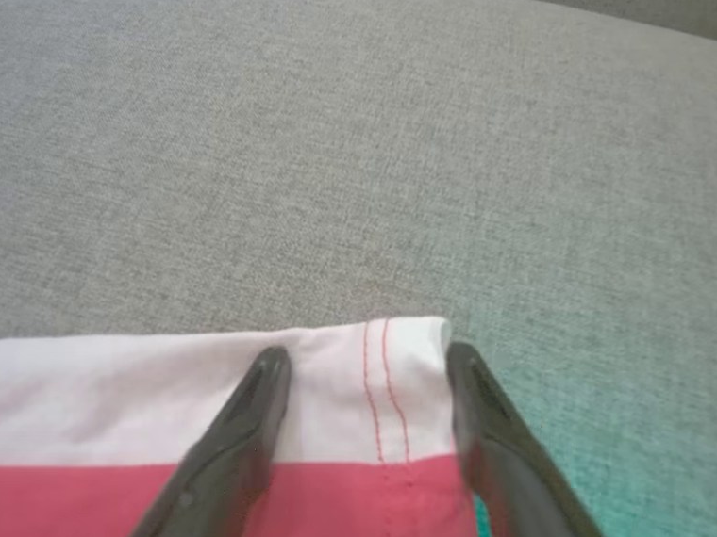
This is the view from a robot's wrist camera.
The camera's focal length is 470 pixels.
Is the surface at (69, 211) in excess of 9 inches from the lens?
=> No
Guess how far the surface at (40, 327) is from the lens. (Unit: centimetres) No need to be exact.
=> About 11 centimetres from the camera.
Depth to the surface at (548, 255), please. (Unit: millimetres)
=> 122 millimetres, roughly.
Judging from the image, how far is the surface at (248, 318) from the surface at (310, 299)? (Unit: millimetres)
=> About 16 millimetres apart.
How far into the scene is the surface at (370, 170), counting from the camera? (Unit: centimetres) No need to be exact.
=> Estimated at 14 centimetres.
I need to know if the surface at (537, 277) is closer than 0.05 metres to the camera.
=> No
